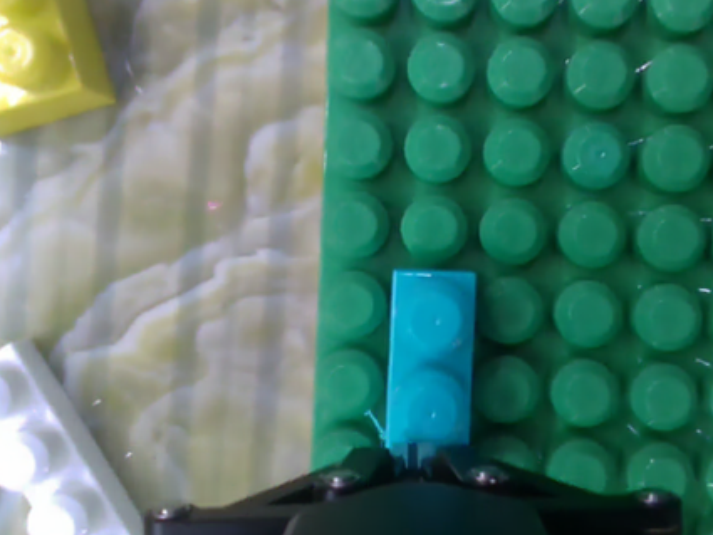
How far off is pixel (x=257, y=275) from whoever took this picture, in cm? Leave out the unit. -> 36.4
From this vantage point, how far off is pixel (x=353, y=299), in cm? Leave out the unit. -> 29.9
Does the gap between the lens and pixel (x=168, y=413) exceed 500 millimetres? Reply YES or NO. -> NO.
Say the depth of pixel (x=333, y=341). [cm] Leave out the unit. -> 30.9
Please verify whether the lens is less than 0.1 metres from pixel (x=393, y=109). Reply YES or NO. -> NO.
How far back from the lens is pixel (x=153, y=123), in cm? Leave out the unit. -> 36.3
